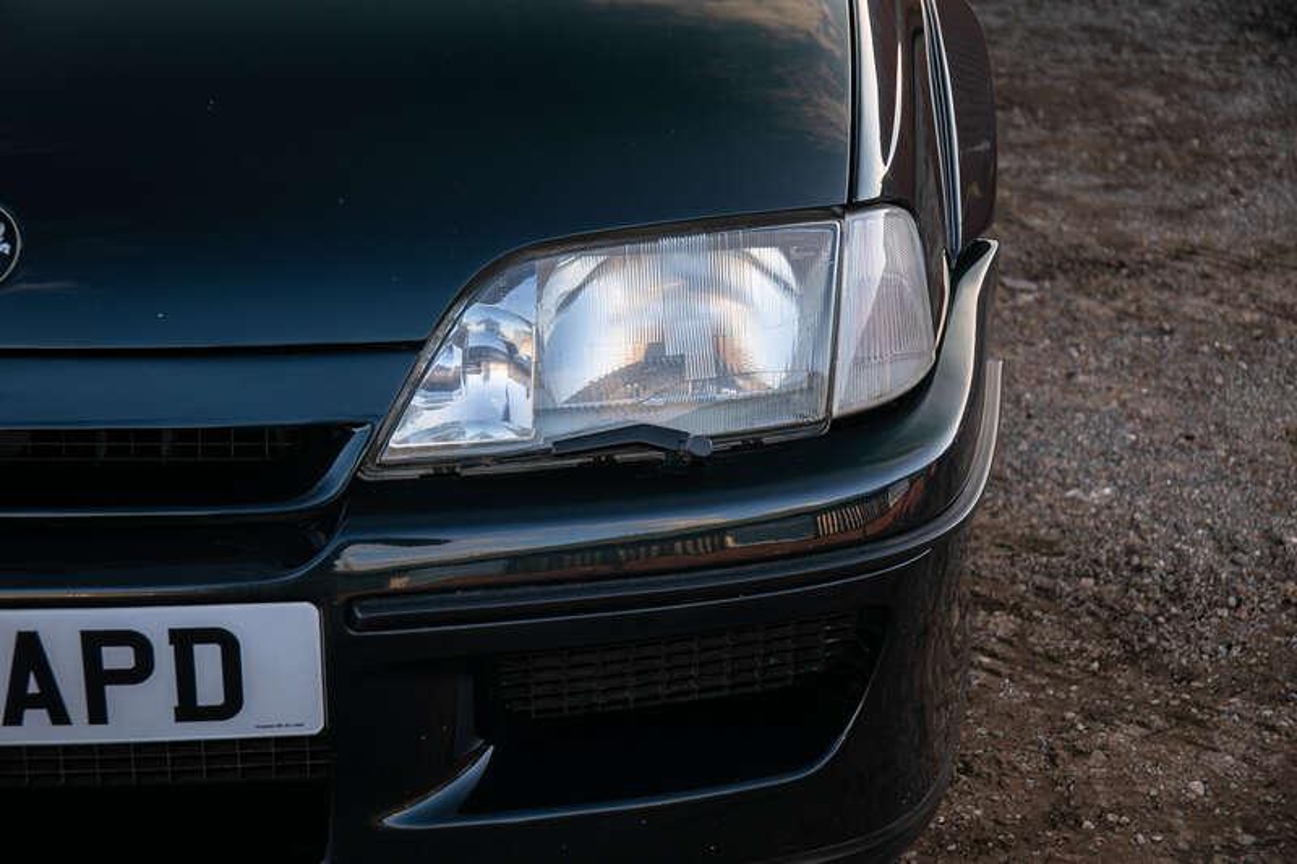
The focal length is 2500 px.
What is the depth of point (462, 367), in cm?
214.8
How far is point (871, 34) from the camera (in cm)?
240.8
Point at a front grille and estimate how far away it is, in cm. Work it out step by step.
Location: (676, 668)
Edges: (498, 691), (864, 642)
Apparent size = √((864 − 498)² + (691 − 642)²) = 369 px
Physical size ≈ 32.4 cm
Distance from the camera = focal length × physical size ÷ apparent size = 2500 × 32.4 ÷ 369 = 219.5 cm
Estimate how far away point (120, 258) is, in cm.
211.8
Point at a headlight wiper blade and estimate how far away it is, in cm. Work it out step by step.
Location: (636, 441)
Edges: (552, 443), (710, 441)
Apparent size = √((710 − 552)² + (443 − 441)²) = 158 px
Physical size ≈ 13.7 cm
Distance from the camera = focal length × physical size ÷ apparent size = 2500 × 13.7 ÷ 158 = 216.8 cm
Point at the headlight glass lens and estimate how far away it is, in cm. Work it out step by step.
Location: (675, 337)
Edges: (412, 391), (928, 294)
Apparent size = √((928 − 412)² + (391 − 294)²) = 525 px
Physical size ≈ 46.0 cm
Distance from the camera = focal length × physical size ÷ apparent size = 2500 × 46.0 ÷ 525 = 219.0 cm
